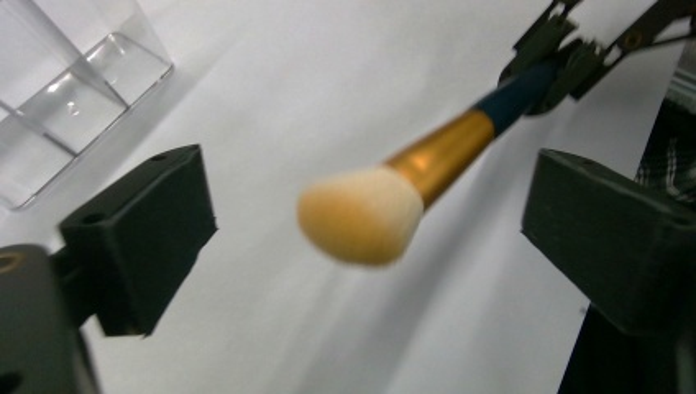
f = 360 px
Given 8 centimetres, is pixel <59, 261> nearer the camera than that?
(A) No (B) Yes
(B) Yes
Which is nearer in depth, pixel <97, 169> or pixel <181, 178>?
(A) pixel <181, 178> (B) pixel <97, 169>
(A) pixel <181, 178>
Answer this for the image: pixel <112, 148> closer to the camera than pixel <670, 76>?
(A) No (B) Yes
(B) Yes
Estimate how far pixel <59, 261> lies from pixel <220, 199> in the physical scene.
(A) 26.3 centimetres (B) 14.7 centimetres
(B) 14.7 centimetres
What's the depth to pixel <263, 114>?
(A) 22.7 centimetres (B) 10.8 centimetres
(A) 22.7 centimetres
If you stretched a string from pixel <97, 169> straight to pixel <670, 76>, how long would it be?
(A) 23.8 centimetres (B) 38.9 centimetres (C) 63.7 centimetres (D) 14.5 centimetres
(B) 38.9 centimetres
What's the range from the camera to pixel <220, 199>?
(A) 20.5 centimetres (B) 170.7 centimetres (C) 41.5 centimetres (D) 84.2 centimetres
(A) 20.5 centimetres
